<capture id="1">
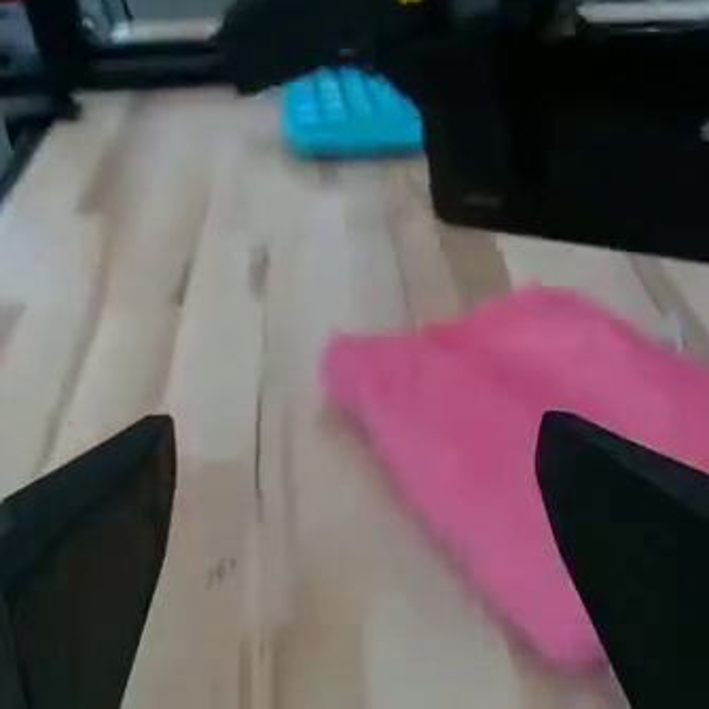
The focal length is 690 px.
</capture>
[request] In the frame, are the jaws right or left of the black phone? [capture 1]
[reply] left
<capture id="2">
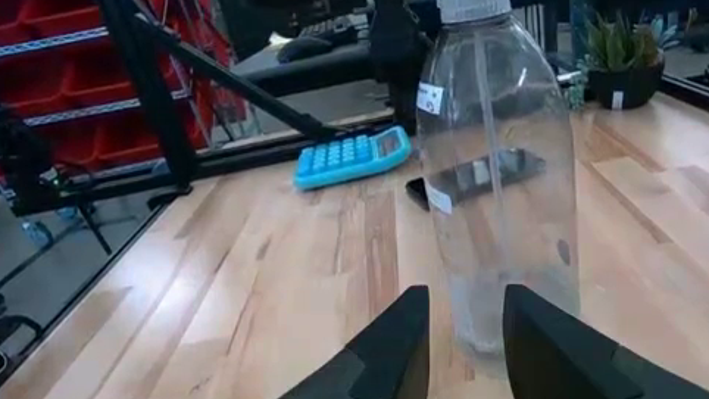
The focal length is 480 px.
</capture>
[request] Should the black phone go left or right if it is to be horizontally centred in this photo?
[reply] left
